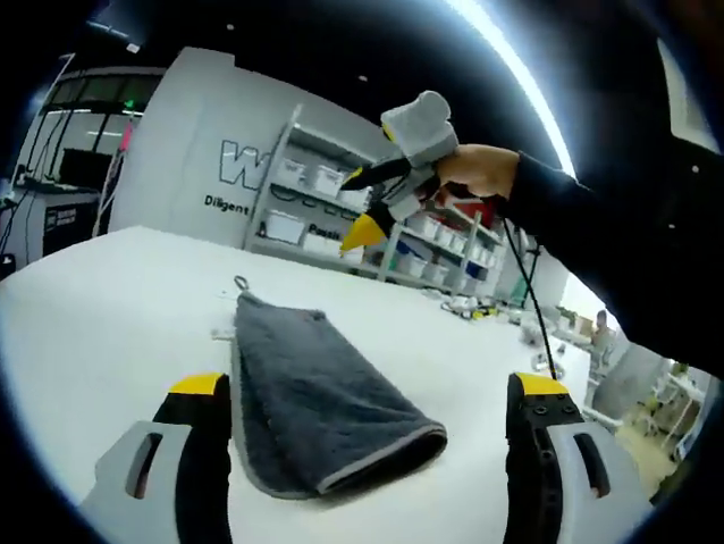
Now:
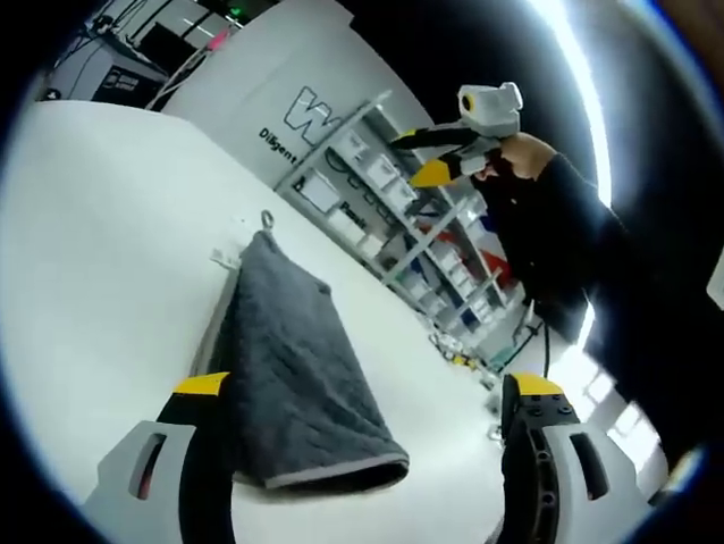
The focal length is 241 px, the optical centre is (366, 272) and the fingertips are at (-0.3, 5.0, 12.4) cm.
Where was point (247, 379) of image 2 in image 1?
[276, 416]
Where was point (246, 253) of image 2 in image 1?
[237, 319]
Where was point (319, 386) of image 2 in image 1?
[339, 398]
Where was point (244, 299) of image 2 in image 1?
[249, 358]
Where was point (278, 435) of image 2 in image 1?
[313, 449]
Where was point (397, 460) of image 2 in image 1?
[429, 432]
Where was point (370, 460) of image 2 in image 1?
[401, 441]
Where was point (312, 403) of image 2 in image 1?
[336, 414]
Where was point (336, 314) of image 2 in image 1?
[336, 332]
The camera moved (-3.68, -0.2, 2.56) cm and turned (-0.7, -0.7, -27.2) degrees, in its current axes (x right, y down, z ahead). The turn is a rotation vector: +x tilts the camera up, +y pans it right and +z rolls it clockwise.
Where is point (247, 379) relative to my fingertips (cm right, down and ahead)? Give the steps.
In image 1: (276, 416)
Lens distortion: too large to triangulate
Depth ≈ 13.4 cm
Right of the camera ≈ -7.8 cm
Down from the camera ≈ 7.1 cm
From the fingertips = (right, down, depth) − fingertips = (-7.8, 7.1, 13.4) − (-0.3, 5.0, 12.4) = (-7.5, 2.1, 1.0) cm
Is that point where the fingertips would close? no
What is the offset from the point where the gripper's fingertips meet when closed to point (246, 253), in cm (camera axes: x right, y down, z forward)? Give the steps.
In image 1: (237, 319)
Lens distortion: too large to triangulate
Depth ≈ 28.7 cm
Right of the camera ≈ -15.6 cm
Down from the camera ≈ -2.4 cm
From the fingertips = (right, down, depth) − fingertips = (-15.6, -2.4, 28.7) − (-0.3, 5.0, 12.4) = (-15.3, -7.4, 16.3) cm
Is that point where the fingertips would close? no
